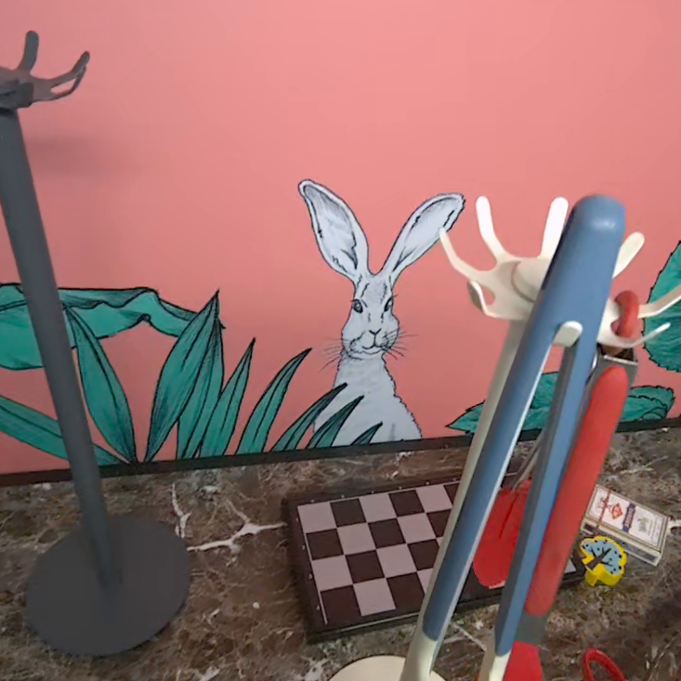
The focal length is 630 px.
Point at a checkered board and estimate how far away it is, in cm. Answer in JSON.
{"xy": [366, 537], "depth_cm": 61.6}
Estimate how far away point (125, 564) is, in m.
0.588
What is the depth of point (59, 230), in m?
0.540
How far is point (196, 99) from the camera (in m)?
0.508
